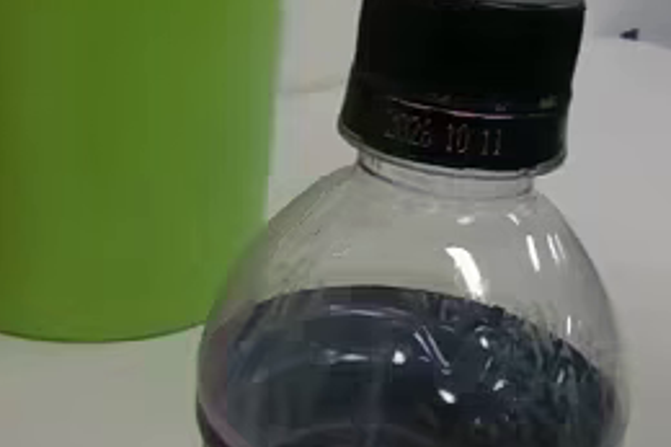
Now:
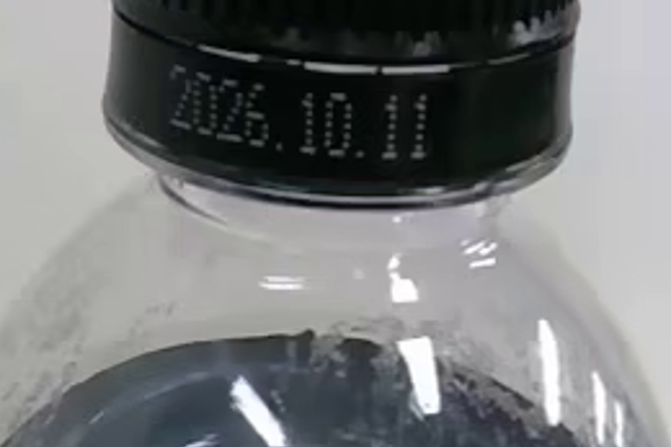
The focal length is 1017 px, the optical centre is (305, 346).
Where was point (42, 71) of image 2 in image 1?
out of view
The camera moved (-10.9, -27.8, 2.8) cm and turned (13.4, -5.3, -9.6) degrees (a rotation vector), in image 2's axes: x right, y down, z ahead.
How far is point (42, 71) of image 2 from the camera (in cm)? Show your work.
Match in image 1: out of view, so can't triangulate
Depth: about 30.7 cm
